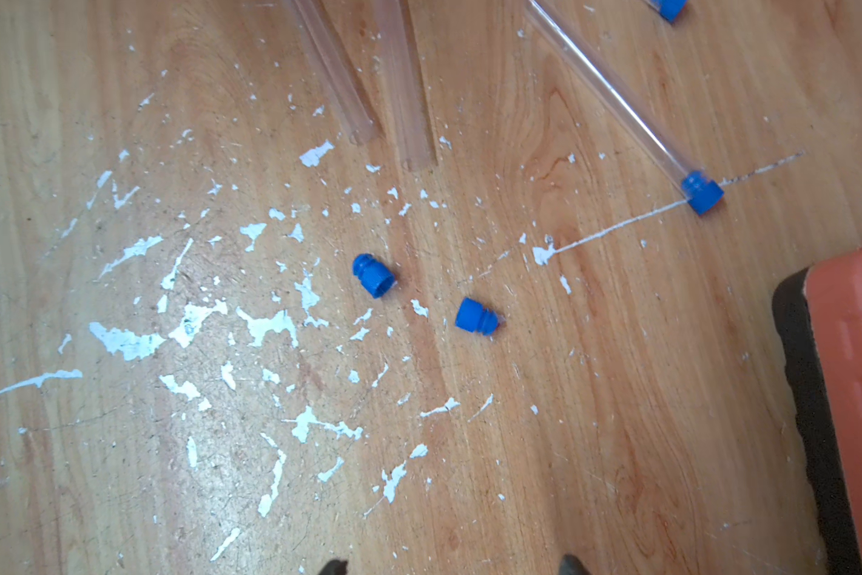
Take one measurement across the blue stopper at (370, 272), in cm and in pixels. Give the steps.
Physical size ≈ 2.4 cm
Edge pixels: (357, 256), (387, 291)
Size in the image = sqrt((387 - 357)^2 + (291 - 256)^2) = 46 px
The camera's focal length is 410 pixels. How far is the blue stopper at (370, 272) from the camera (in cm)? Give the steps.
Distance from the camera = focal length * physical size / size in the image = 410 * 2.4 / 46 = 21.4 cm
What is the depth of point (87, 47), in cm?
23.3
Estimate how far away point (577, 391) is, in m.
0.23
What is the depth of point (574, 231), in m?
0.24
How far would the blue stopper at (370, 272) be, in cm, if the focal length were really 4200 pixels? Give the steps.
Distance from the camera = focal length * physical size / size in the image = 4200 * 2.4 / 46 = 219.1 cm
